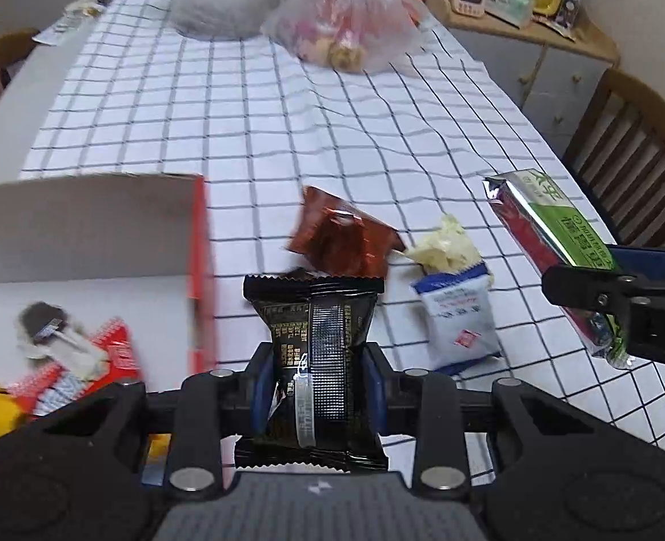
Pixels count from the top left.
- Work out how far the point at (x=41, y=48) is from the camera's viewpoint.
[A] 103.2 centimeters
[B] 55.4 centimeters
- B
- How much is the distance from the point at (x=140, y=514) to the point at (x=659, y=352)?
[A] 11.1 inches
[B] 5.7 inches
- B
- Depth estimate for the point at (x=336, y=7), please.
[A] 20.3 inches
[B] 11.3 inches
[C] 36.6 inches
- A
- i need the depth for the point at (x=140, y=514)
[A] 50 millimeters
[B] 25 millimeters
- A
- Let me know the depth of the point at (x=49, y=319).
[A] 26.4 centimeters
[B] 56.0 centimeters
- A
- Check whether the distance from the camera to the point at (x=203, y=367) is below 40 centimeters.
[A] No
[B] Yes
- B
